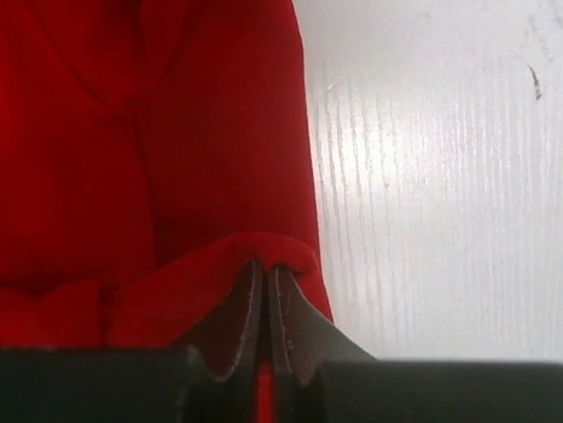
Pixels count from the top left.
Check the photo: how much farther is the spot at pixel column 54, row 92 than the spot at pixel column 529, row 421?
13.7cm
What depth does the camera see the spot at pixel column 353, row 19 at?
18.8cm
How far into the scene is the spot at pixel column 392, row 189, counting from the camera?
20.3cm
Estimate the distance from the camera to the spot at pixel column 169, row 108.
17.4cm
